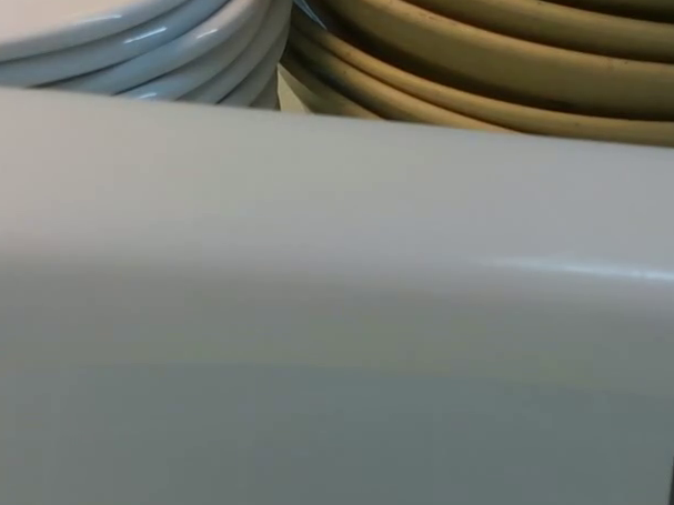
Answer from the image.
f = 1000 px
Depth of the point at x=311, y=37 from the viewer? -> Roughly 10.0 in
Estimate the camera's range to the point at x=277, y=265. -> Roughly 4.6 in
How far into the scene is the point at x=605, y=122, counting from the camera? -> Roughly 9.1 in
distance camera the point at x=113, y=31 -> Roughly 7.8 in
